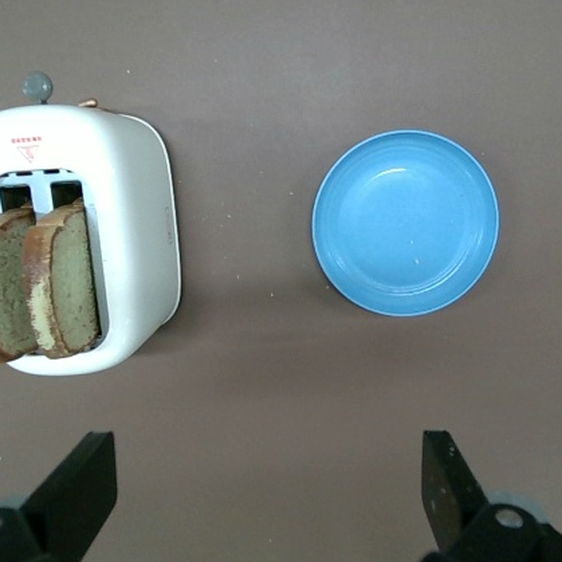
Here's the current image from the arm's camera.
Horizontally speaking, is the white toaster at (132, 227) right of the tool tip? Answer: No.
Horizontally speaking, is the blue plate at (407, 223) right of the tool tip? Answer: Yes.
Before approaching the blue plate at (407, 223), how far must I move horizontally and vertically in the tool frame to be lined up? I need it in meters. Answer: right 0.122; up 0.051
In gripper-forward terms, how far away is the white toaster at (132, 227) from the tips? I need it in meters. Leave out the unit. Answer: 0.268
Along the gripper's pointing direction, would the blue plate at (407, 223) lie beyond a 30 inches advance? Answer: No.
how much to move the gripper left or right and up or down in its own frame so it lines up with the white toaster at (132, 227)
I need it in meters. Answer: left 0.131; up 0.054
